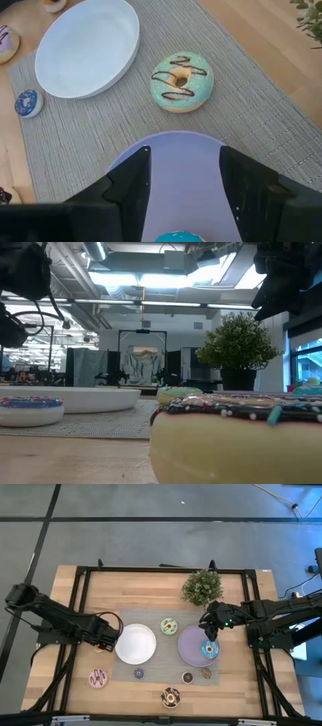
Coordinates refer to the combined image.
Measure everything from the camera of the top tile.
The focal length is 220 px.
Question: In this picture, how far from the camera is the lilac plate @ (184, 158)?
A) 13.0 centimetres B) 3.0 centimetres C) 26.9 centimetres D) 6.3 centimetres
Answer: C

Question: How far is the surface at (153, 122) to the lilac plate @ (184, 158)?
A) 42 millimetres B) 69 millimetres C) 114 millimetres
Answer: B

